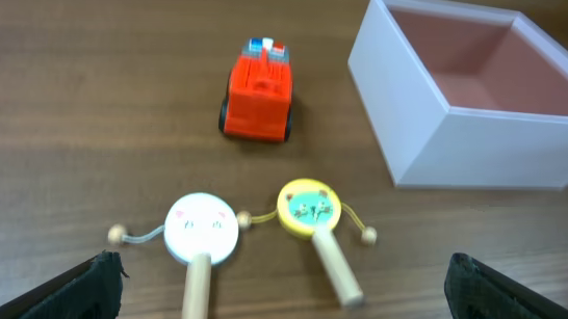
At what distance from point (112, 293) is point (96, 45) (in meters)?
0.349

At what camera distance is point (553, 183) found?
1.079ft

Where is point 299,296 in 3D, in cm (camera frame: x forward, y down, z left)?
(22.5, 9.1, -1.0)

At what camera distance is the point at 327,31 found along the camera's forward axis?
18.38 inches

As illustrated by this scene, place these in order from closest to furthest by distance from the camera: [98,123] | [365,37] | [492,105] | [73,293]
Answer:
1. [73,293]
2. [98,123]
3. [365,37]
4. [492,105]

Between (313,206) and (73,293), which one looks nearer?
(73,293)

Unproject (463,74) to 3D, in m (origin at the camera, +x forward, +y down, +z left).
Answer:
(0.449, -0.115, -0.242)

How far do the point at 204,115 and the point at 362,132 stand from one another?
0.157 metres

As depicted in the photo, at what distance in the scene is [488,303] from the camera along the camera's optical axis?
0.250 ft

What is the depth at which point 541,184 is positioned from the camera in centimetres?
32.8

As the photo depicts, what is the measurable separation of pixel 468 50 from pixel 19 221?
0.488 metres

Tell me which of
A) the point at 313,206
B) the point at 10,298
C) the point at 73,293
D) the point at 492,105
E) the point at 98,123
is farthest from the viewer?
the point at 492,105

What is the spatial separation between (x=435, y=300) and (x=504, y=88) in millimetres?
299

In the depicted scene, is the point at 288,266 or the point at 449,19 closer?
the point at 288,266

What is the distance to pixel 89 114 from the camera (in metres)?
0.294

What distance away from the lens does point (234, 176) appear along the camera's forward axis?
0.915 ft

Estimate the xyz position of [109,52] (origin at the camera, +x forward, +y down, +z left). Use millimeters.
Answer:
(357, -114, 186)

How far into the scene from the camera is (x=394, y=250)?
0.854ft

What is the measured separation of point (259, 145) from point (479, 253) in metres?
0.203

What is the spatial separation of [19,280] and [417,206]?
290 mm

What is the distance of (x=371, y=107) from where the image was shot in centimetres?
35.0

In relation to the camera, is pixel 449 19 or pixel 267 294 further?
pixel 449 19

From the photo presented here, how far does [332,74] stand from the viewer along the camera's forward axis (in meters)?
0.401
